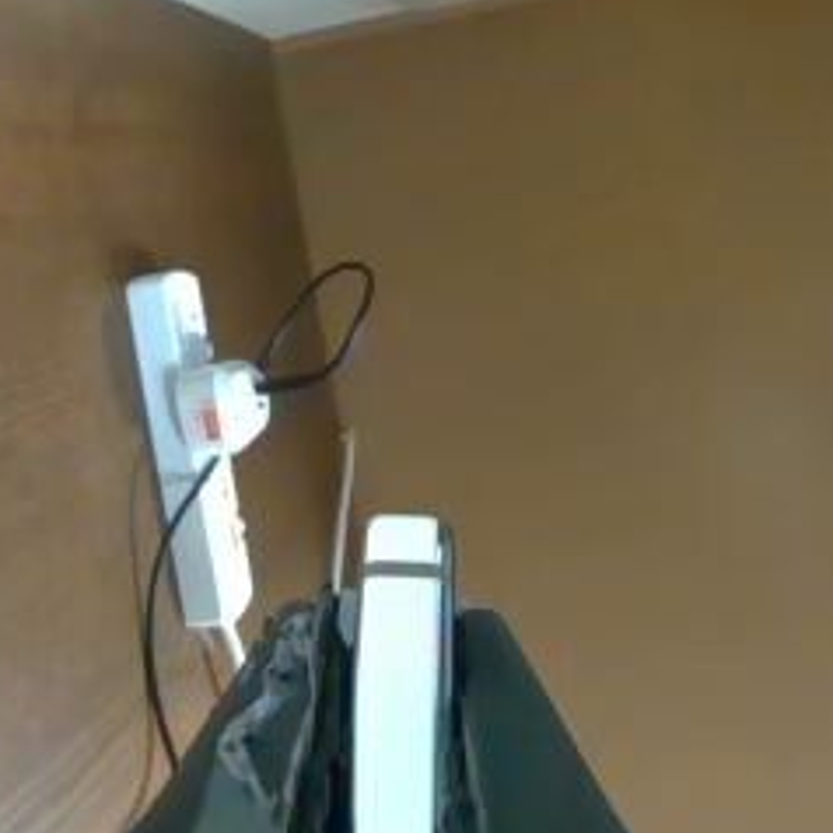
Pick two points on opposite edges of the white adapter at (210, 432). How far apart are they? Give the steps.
Physical size ≈ 20.3 cm
Endpoints: (184, 273), (240, 615)
Apparent size = sqrt((240 - 184)^2 + (615 - 273)^2) = 347 px
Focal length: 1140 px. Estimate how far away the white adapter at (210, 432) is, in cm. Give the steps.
Distance from the camera = focal length * physical size / apparent size = 1140 * 20.3 / 347 = 66.7 cm
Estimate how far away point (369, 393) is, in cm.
104.1
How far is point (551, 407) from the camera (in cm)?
100.4
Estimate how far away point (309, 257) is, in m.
1.035
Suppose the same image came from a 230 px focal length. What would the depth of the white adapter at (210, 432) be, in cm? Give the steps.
Distance from the camera = focal length * physical size / apparent size = 230 * 20.3 / 347 = 13.5 cm
